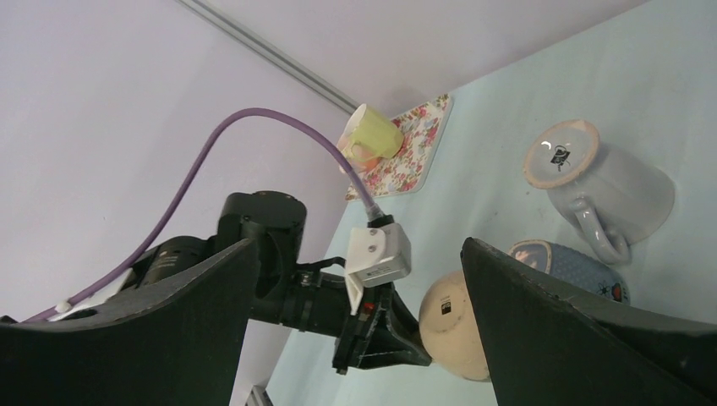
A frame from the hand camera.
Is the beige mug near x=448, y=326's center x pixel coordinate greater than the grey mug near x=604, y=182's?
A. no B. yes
A
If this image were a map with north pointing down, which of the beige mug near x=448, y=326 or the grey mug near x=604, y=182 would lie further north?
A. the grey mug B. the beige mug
B
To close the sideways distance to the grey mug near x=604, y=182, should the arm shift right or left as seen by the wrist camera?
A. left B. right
B
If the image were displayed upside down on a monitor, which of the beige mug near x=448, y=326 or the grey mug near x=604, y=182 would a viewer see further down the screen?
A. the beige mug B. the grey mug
B
